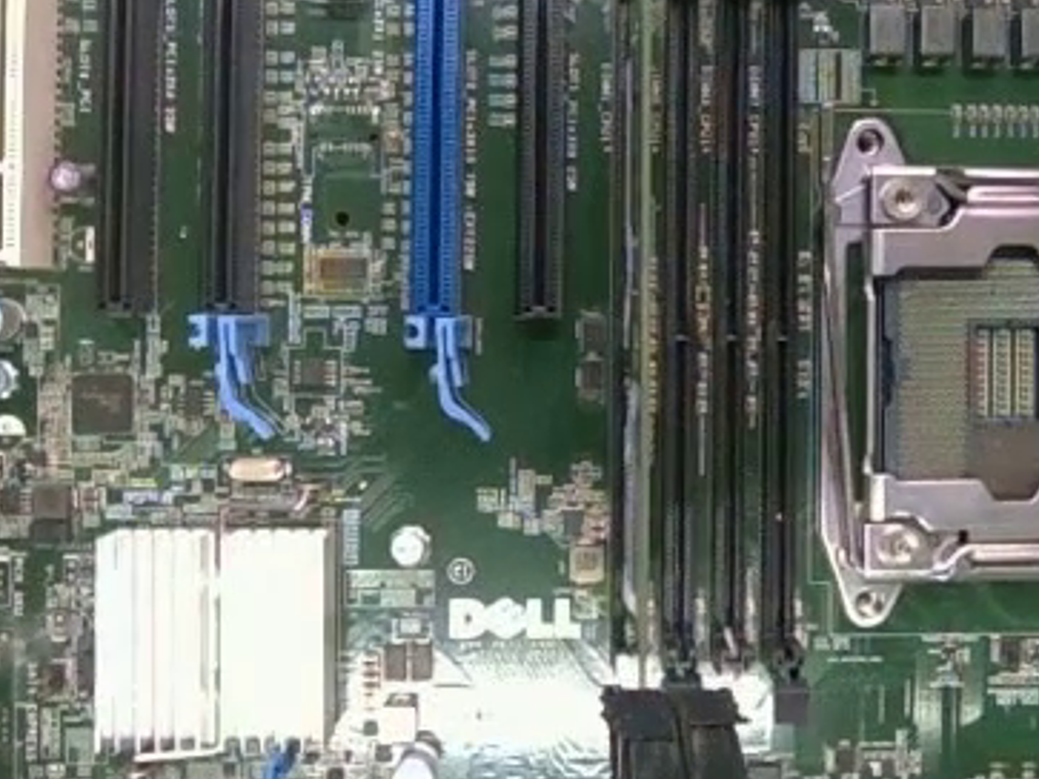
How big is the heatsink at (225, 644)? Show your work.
Actual size ≈ 4.5 cm
Edges: (95, 644), (333, 644)
Size in pixels = 333 − 95 = 238 px
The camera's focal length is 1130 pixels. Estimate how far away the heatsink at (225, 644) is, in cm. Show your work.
Distance = focal length × actual size / size in pixels = 1130 × 4.5 / 238 = 21.4 cm
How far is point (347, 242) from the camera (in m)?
0.23
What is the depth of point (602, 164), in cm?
23.0
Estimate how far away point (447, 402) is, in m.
0.21
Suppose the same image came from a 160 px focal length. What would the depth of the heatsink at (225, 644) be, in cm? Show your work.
Distance = focal length × actual size / size in pixels = 160 × 4.5 / 238 = 3.0 cm
